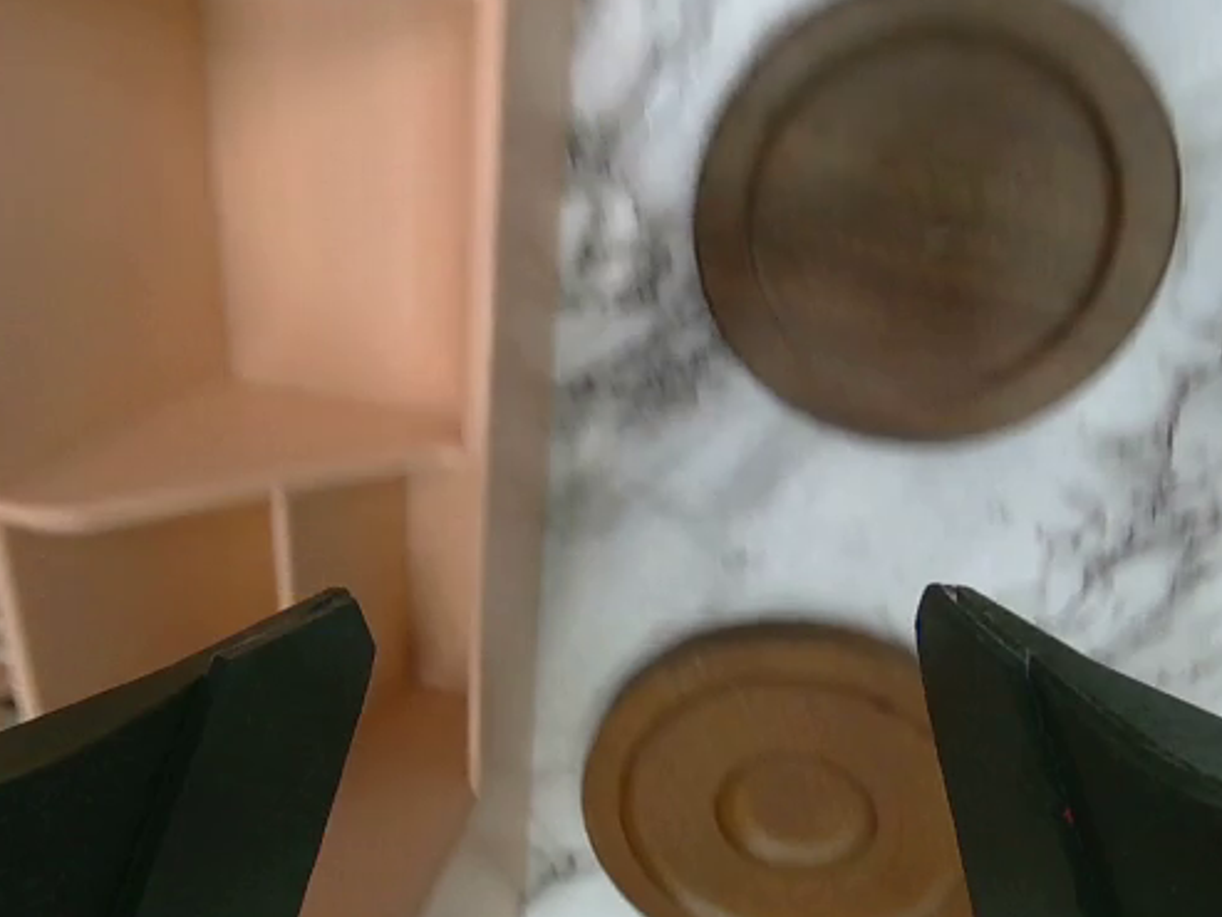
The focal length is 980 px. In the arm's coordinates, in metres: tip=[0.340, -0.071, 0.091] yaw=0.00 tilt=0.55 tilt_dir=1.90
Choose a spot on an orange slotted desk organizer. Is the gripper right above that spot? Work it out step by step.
Orange slotted desk organizer: at (229, 130)
Going straight down, the gripper lands at: (718, 457)
Gap right in the image: about -0.086 m
Gap up in the image: about 0.069 m
Image right, in the arm's axes = (cos(yaw), sin(yaw)) = (cos(0.00), sin(0.00)) = (1.000, 0.000)
Image up, in the arm's axes = (-sin(yaw), cos(yaw)) = (0.000, 1.000)
Move = gap right * image right + gap up * image up = -0.086 * (1.000, 0.000) + 0.069 * (0.000, 1.000) = (-0.086, 0.069) m
New position = tip + move = (0.340, -0.071) + (-0.086, 0.069) = (0.254, -0.002) m
Distance to move = sqrt((-0.086)^2 + 0.069^2) = 0.110 m
Lined up (within 0.02 m)? 0.110 >= 0.02, so no
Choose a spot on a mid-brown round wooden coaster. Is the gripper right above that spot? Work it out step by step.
Mid-brown round wooden coaster: at (940, 189)
Going straight down, the gripper lands at: (718, 457)
Gap right in the image: about 0.044 m
Gap up in the image: about 0.058 m
Image right, in the arm's axes = (cos(yaw), sin(yaw)) = (cos(0.00), sin(0.00)) = (1.000, 0.000)
Image up, in the arm's axes = (-sin(yaw), cos(yaw)) = (0.000, 1.000)
Move = gap right * image right + gap up * image up = 0.044 * (1.000, 0.000) + 0.058 * (0.000, 1.000) = (0.044, 0.058) m
New position = tip + move = (0.340, -0.071) + (0.044, 0.058) = (0.384, -0.013) m
Distance to move = sqrt(0.044^2 + 0.058^2) = 0.073 m
Lined up (within 0.02 m)? 0.073 >= 0.02, so no
